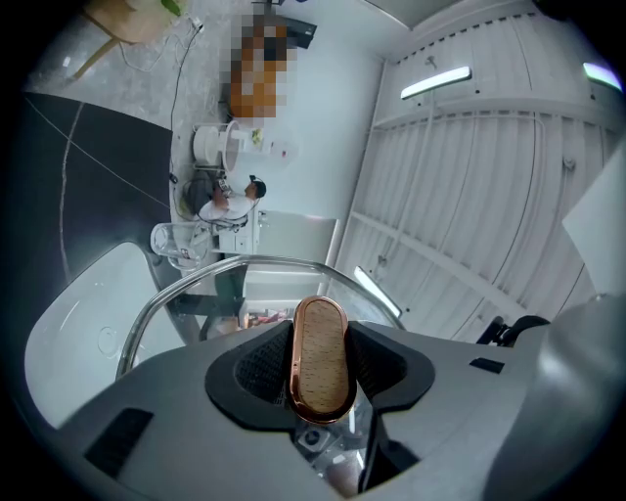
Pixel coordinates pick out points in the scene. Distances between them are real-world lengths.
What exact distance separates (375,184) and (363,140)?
0.99 m

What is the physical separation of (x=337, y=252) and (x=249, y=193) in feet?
8.53

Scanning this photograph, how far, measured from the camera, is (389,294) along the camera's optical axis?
2199 mm

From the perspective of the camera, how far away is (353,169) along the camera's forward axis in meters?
2.85

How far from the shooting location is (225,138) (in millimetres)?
1103

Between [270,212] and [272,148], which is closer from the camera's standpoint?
[272,148]

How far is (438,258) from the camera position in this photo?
4.515 ft

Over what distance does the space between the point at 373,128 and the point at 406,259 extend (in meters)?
2.58

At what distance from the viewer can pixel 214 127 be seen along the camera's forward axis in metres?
1.18

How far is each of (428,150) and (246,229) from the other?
299.5 centimetres

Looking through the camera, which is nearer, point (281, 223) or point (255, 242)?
point (255, 242)

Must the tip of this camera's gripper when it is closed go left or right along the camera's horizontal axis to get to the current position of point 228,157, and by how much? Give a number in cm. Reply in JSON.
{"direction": "left", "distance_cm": 97.6}

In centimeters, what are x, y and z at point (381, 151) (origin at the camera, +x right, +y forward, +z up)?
(124.9, 246.7, 189.9)

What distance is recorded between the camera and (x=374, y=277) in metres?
2.57

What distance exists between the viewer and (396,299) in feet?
6.75

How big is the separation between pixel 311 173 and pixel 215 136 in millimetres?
1737

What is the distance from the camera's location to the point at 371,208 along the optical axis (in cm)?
279.1

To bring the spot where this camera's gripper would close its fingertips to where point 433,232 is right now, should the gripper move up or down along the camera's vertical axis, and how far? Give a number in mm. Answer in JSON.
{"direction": "up", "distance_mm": 254}

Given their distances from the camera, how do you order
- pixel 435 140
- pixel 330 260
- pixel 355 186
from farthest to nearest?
pixel 330 260
pixel 355 186
pixel 435 140

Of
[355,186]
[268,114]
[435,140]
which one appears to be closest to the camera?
[435,140]

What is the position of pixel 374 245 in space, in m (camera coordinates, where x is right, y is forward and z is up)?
(1.046, 2.664, 0.062)

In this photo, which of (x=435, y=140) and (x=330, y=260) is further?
(x=330, y=260)

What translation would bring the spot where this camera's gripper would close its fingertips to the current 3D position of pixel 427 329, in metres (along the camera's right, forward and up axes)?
(1.383, 1.381, -0.970)

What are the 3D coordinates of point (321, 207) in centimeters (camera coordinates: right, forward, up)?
(7.5, 304.5, 84.9)

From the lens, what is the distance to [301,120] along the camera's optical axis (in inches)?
84.78

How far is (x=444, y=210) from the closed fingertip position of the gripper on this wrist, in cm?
207.7

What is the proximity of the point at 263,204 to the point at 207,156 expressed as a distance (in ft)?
4.55
